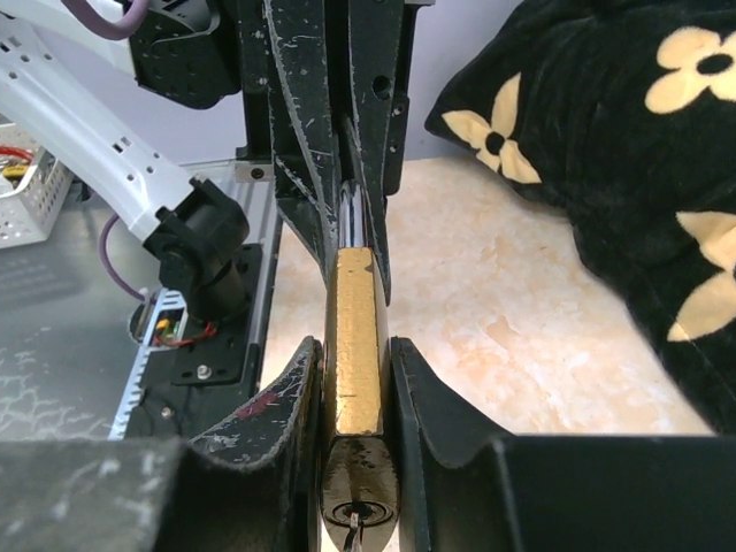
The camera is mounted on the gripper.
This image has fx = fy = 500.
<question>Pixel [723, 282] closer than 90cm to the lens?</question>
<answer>yes</answer>
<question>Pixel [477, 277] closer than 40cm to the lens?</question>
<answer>no</answer>
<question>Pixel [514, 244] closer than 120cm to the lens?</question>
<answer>yes</answer>
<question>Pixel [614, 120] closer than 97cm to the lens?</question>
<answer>yes</answer>
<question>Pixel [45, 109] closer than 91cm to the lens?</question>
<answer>yes</answer>
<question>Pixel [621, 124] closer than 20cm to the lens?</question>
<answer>no</answer>
